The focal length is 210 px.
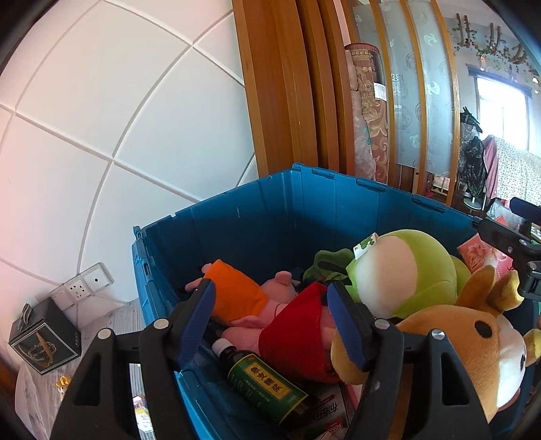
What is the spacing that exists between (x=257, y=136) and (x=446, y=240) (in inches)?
21.59

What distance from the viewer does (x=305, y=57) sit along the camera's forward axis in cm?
50.4

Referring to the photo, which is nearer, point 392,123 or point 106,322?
point 106,322

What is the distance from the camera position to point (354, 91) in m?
0.713

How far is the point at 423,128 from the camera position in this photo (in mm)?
788

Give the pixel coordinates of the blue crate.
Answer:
(271, 217)

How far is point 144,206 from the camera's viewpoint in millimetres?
504

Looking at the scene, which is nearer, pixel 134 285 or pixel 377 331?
pixel 377 331

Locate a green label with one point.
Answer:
[260,381]

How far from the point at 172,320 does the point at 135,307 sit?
1.958 ft

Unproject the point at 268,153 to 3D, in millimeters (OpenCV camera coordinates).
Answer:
(-1, -219, 600)

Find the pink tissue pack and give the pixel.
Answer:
(480, 254)

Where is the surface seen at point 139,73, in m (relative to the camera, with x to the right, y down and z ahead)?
(-0.362, -0.431, 0.378)

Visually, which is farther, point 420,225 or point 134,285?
point 134,285

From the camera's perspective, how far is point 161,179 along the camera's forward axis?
52.9 cm

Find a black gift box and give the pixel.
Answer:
[44,335]

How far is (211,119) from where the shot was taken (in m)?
0.563

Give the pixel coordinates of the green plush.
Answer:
[402,271]

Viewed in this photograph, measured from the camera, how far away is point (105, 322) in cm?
44.5

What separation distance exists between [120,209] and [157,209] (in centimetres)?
11.3

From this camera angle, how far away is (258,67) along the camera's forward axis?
0.472 meters

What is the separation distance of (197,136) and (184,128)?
50 mm

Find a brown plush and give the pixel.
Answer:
(473, 345)
